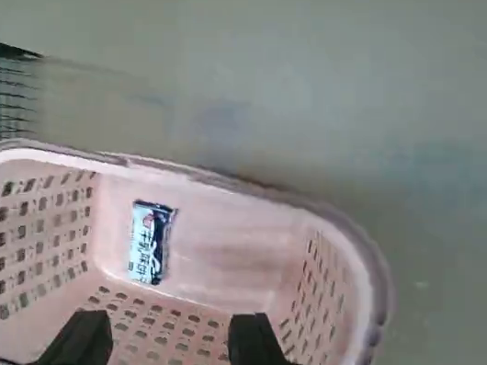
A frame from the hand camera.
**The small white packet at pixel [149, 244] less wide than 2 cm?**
no

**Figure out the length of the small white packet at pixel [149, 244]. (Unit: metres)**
0.090 m or so.

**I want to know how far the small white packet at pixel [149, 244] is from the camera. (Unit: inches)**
About 15.1 in from the camera.

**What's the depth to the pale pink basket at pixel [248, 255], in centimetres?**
Close to 38.5 cm.

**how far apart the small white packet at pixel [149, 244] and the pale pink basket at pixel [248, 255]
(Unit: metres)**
Around 0.108 m.

